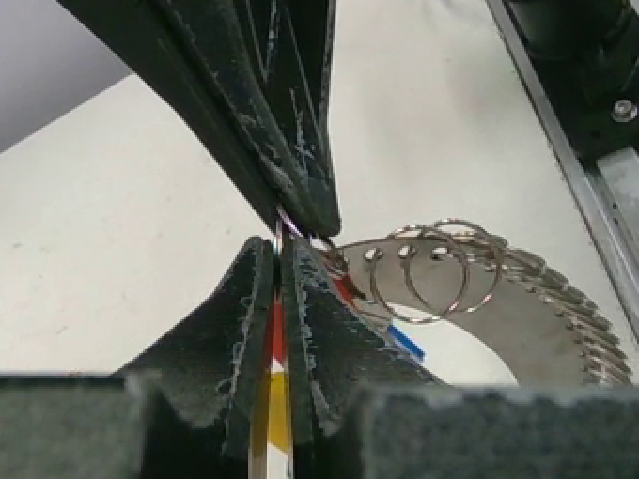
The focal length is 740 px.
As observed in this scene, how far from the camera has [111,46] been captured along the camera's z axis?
0.15 metres

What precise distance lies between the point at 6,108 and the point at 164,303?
0.45 meters

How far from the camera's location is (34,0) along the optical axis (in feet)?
2.45

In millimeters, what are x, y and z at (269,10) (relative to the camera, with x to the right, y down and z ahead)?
(-11, -53, 166)

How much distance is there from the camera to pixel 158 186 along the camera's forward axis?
64.3 centimetres

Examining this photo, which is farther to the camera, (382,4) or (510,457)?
(382,4)

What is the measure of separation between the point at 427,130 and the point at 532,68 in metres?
0.08

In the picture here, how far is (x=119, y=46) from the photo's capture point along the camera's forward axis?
154 millimetres

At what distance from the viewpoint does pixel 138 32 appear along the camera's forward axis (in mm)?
150

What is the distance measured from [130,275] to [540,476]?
59.6cm

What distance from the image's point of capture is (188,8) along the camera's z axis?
0.14 m

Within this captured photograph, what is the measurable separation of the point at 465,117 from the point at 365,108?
0.285 ft

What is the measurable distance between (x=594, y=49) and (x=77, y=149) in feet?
1.71

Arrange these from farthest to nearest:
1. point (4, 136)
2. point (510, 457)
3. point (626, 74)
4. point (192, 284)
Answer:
1. point (4, 136)
2. point (192, 284)
3. point (626, 74)
4. point (510, 457)

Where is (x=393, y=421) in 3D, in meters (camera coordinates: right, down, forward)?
(0.003, 0.008, 0.034)

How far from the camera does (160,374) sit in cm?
8.0

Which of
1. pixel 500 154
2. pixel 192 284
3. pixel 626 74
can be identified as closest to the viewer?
pixel 626 74

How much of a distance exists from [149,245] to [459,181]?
27.1 centimetres

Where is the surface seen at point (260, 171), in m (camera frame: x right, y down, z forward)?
(-0.013, -0.015, 0.163)

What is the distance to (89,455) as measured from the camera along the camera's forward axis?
0.108ft

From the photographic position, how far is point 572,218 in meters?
0.42

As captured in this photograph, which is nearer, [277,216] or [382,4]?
[277,216]

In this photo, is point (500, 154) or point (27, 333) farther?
point (27, 333)
